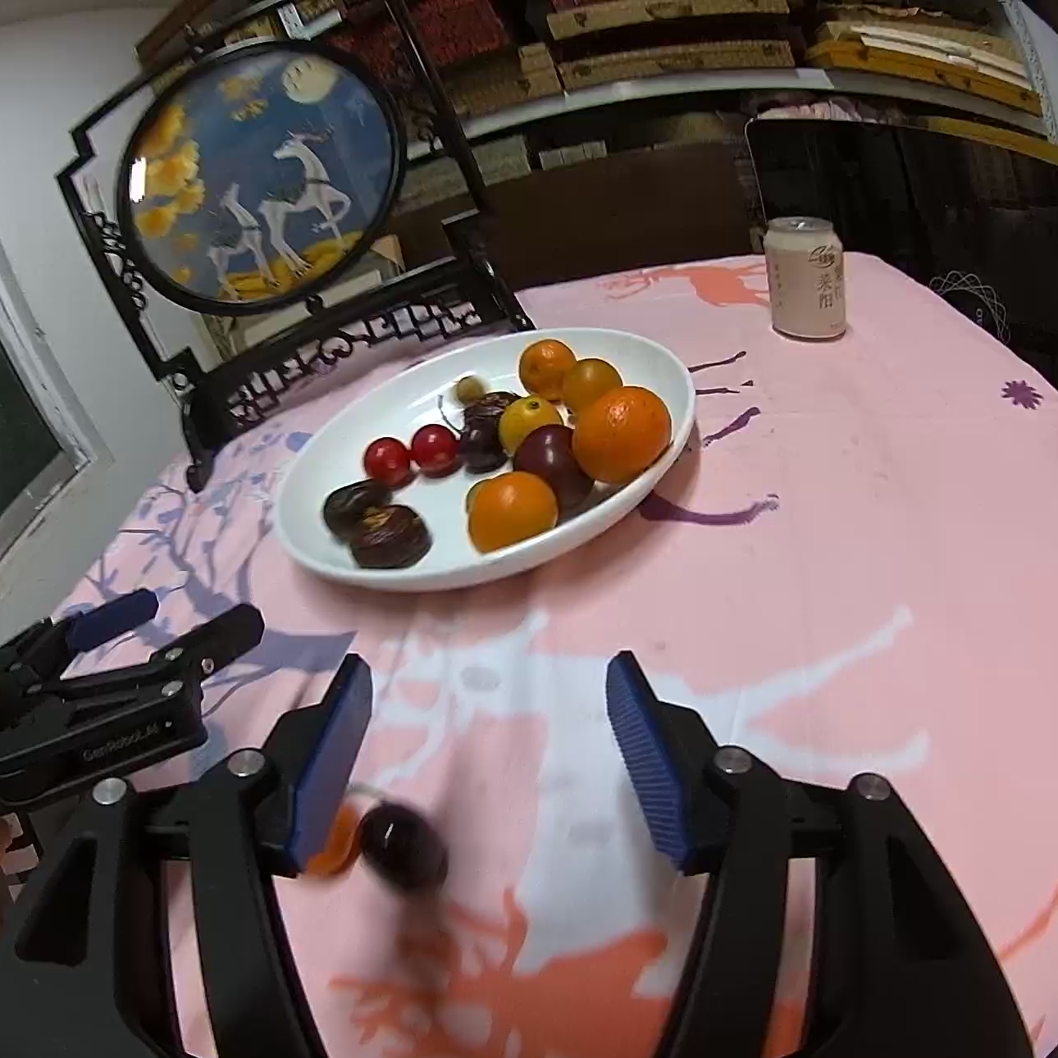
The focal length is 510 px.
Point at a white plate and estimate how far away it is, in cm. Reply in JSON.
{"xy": [401, 405], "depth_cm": 37.8}
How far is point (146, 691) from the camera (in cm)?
12.2
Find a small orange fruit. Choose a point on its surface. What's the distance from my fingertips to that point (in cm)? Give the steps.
Where the fingertips would meet: pixel (497, 675), depth ≈ 12.9 cm
Small orange fruit: pixel (624, 430), depth ≈ 19.6 cm
Forward = object depth - fingertip depth = 19.6 - 12.9 = 6.7 cm
Right of the fingertips ≈ 5.2 cm
Down from the fingertips ≈ -7.9 cm
Distance = √(forward² + right² + down²) = √(6.7² + 5.2² + (-7.9)²) = 11.6 cm
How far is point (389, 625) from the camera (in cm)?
23.2
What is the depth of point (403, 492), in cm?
30.4
